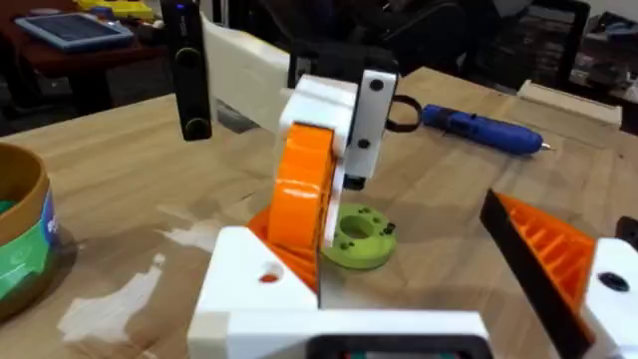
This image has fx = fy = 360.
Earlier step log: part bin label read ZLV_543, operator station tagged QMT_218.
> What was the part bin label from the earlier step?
It was ZLV_543.
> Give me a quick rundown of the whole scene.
A light wooden table holds a green ring-shaped part, a blue pen-shaped tool and a round container at the left edge. White and orange gripper parts fill the foreground, with a white and black robot arm mechanism in the middle. The background is a cluttered, darker workspace with a tablet-like device at upper left.
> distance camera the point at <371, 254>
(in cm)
36.7
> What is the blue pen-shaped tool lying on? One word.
Table
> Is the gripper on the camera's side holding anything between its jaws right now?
No, nothing is clearly held between its jaws.
